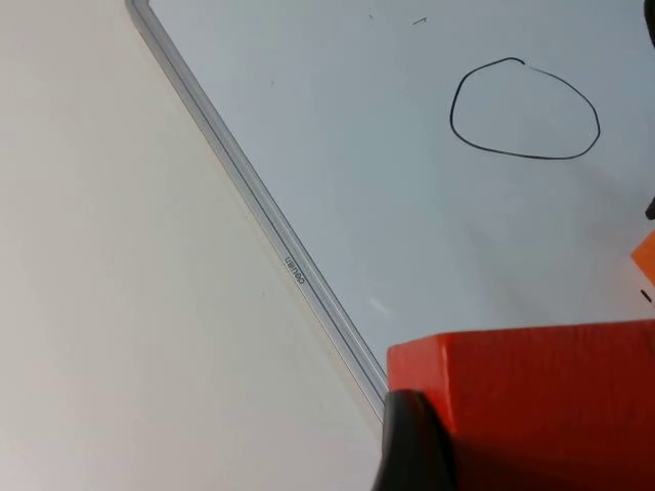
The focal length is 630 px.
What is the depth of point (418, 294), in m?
0.410
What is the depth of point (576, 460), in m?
0.105
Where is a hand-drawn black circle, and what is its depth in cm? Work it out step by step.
Pixel: (526, 107)
Opposite edges: (454, 95), (600, 124)
Span in pixels = sqrt((600 - 454)^2 + (124 - 95)^2) = 149 px
Physical span: about 10.8 cm
Depth = focal length * physical span / span in pixels = 630 * 10.8 / 149 = 45.7 cm
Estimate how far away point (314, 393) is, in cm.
38.7
